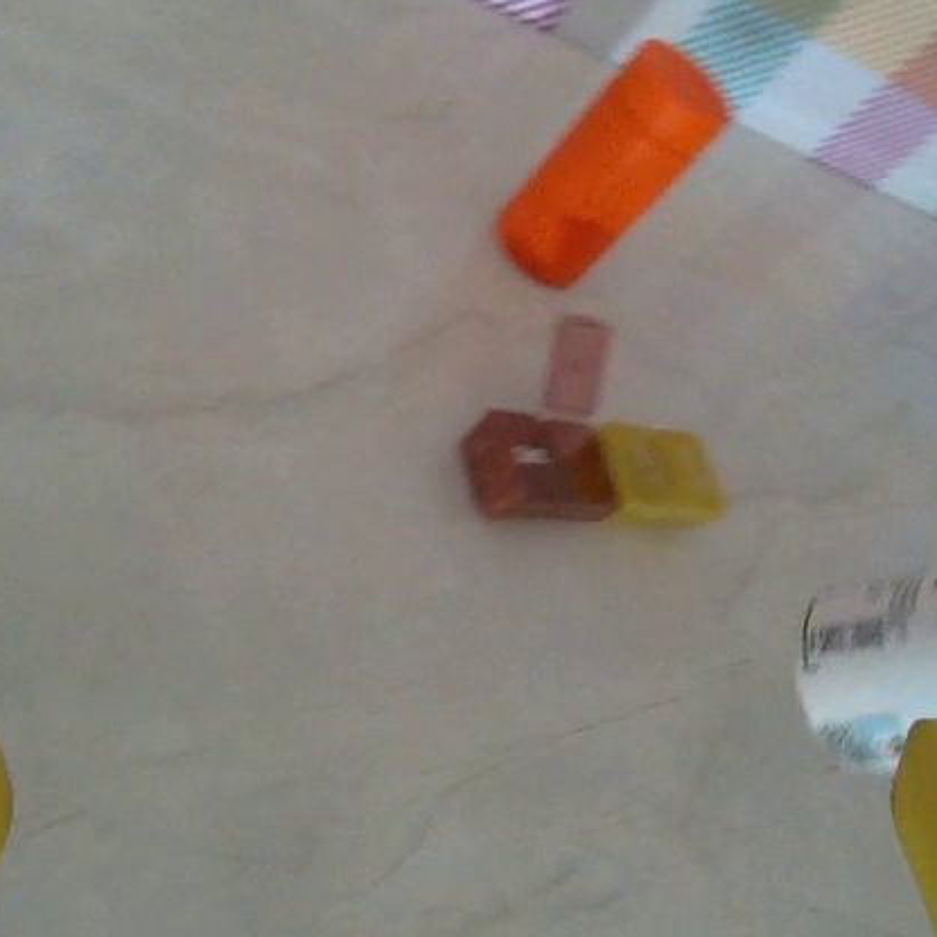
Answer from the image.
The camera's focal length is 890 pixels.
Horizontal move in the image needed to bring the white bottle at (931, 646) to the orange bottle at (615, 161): left.
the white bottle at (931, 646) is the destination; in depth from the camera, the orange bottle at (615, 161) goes closer
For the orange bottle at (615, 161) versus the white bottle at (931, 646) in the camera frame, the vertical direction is up.
